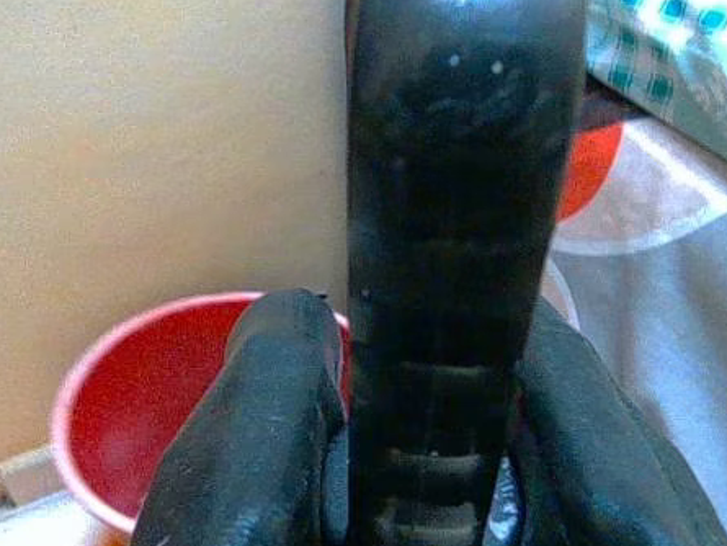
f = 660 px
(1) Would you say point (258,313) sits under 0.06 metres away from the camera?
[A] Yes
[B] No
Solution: B
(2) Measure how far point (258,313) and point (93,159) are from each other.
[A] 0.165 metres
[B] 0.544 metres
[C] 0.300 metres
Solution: B
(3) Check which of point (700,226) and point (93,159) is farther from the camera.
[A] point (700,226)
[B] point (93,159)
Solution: B
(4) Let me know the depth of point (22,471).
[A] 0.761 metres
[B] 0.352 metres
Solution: A
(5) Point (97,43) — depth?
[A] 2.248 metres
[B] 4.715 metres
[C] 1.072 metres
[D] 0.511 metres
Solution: D
